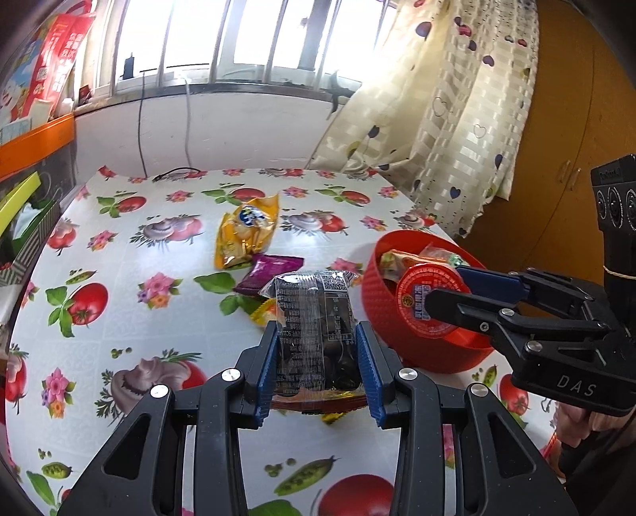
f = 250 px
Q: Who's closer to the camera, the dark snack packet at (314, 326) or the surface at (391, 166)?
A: the dark snack packet at (314, 326)
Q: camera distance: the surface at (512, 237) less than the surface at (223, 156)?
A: nope
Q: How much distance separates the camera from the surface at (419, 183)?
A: 72.4 centimetres
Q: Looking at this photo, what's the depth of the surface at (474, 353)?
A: 20.0 centimetres
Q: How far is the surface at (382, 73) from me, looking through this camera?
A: 46.1 centimetres
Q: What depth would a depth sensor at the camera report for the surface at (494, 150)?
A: 65.9 centimetres
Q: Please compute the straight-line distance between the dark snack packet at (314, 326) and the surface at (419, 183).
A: 76.1 centimetres
